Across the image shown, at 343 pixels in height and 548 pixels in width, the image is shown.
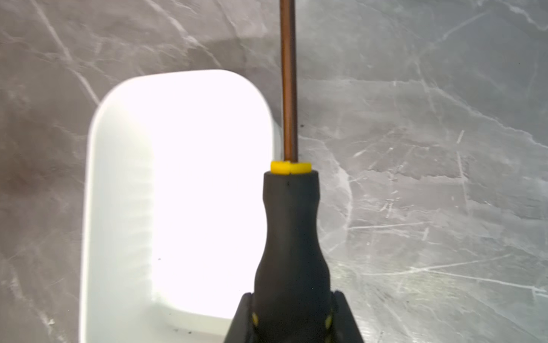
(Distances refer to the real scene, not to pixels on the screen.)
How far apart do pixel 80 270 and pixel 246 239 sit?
0.683 ft

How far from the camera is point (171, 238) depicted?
0.924 feet

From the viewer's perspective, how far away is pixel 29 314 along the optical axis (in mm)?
345

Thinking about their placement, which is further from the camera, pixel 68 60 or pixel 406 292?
pixel 68 60

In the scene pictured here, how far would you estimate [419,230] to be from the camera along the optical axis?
0.207 meters

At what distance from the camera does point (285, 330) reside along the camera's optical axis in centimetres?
7.2

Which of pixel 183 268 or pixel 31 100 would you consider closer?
pixel 183 268

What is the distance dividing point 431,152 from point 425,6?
124 millimetres

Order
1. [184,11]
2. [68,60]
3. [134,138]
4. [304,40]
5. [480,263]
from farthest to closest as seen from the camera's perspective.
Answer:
[68,60] > [184,11] > [134,138] > [304,40] > [480,263]

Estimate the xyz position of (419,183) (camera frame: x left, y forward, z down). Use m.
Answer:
(-0.127, 0.208, 0.009)

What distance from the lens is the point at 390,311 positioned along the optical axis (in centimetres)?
21.3

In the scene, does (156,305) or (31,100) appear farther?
(31,100)

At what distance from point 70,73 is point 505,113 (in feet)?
1.549

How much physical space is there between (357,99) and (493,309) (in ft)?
0.646

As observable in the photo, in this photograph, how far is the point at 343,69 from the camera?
9.13 inches

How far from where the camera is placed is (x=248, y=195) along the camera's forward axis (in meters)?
0.257

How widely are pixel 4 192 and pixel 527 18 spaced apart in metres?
0.600

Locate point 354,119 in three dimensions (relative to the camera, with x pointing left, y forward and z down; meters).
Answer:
(-0.076, 0.227, -0.046)

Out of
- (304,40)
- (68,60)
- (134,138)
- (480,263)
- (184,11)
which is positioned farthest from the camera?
(68,60)

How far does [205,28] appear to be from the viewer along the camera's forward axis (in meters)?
0.283

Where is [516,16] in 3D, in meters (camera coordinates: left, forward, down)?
(-0.204, 0.187, -0.122)

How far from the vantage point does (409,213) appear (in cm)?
21.0

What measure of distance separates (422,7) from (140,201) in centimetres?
32.2
